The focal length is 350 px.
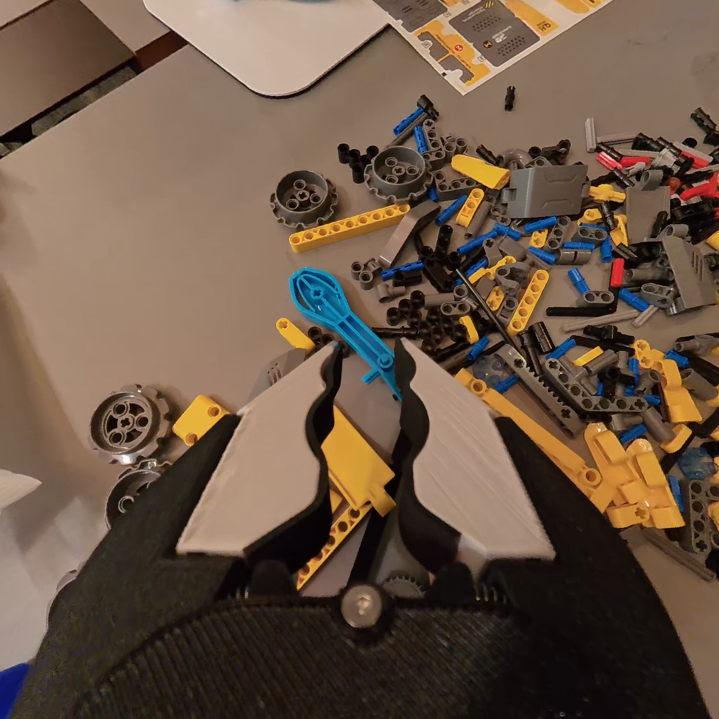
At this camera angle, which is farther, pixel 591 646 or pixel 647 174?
pixel 647 174

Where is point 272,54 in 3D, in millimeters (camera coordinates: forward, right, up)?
(260, -59, 209)

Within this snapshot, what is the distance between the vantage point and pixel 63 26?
285mm

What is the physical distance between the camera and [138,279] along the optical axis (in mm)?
211

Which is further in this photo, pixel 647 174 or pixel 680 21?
pixel 680 21

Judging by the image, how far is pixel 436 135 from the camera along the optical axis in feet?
0.740

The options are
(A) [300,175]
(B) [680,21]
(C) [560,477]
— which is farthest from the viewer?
(B) [680,21]

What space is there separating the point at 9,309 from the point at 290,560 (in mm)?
243

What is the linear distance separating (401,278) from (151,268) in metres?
0.146

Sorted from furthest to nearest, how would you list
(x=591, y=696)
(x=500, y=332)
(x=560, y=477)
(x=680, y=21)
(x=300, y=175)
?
(x=680, y=21)
(x=300, y=175)
(x=500, y=332)
(x=560, y=477)
(x=591, y=696)

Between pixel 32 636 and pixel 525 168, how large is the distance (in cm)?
32.7

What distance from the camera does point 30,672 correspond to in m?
0.140

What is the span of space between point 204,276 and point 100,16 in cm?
24.4

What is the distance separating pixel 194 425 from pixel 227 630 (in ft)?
0.461

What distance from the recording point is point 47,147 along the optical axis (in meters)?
0.247

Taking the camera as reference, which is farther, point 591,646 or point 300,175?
point 300,175

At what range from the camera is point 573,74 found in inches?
9.64

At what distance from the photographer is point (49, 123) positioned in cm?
26.2

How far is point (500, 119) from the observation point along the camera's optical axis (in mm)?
236

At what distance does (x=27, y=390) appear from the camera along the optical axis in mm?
192

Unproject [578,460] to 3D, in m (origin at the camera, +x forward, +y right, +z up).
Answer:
(0.158, 0.102, -0.047)

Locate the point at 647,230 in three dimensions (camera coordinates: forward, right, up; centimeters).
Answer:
(20.0, 16.3, 7.2)

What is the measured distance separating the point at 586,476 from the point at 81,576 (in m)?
0.187
